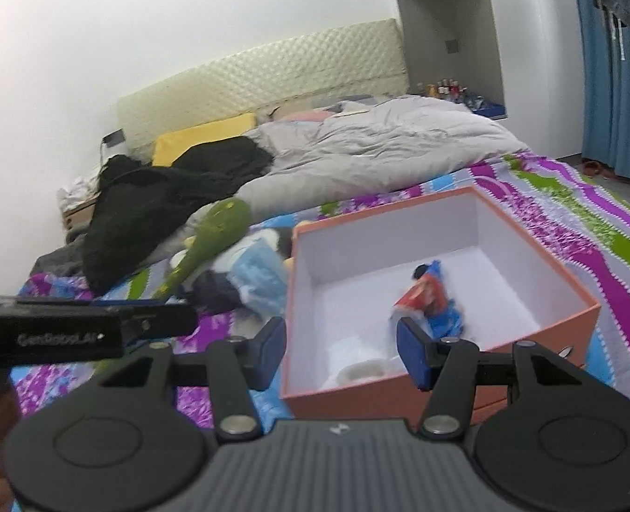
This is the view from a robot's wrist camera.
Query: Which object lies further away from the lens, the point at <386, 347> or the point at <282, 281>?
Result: The point at <282, 281> is the farther one.
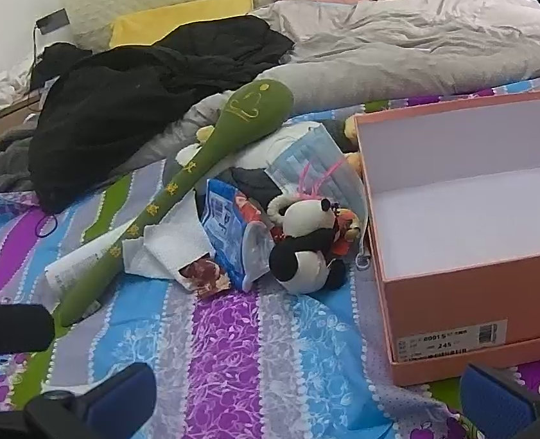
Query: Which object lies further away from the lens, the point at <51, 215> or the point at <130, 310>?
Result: The point at <51, 215> is the farther one.
